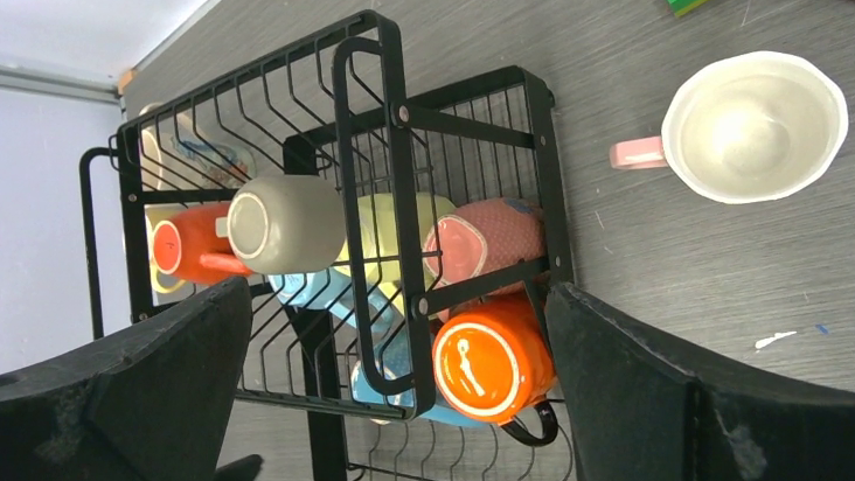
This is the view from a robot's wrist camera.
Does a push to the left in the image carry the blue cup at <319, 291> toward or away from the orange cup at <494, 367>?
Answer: away from
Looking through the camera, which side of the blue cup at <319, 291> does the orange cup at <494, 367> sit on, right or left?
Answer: right
